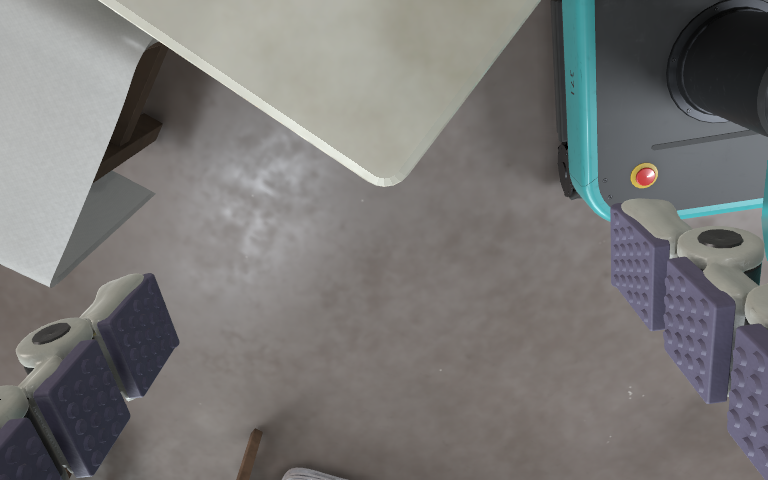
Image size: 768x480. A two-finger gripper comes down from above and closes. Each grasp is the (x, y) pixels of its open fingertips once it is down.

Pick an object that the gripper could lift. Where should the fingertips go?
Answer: [[632, 187], [656, 163]]

